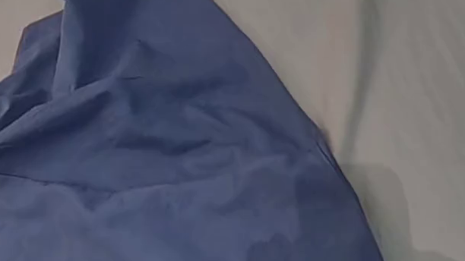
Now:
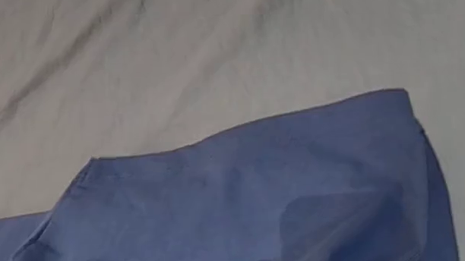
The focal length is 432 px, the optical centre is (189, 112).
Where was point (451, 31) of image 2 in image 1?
out of view
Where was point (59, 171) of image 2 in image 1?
out of view
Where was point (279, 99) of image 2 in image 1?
out of view
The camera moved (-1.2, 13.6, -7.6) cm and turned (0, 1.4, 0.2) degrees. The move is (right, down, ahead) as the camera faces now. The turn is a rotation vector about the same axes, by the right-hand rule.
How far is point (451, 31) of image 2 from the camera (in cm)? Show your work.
Match in image 1: out of view, so can't triangulate
Depth ≈ 24.5 cm
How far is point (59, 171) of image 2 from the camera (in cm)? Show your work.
Match in image 1: out of view, so can't triangulate
Depth ≈ 26.9 cm
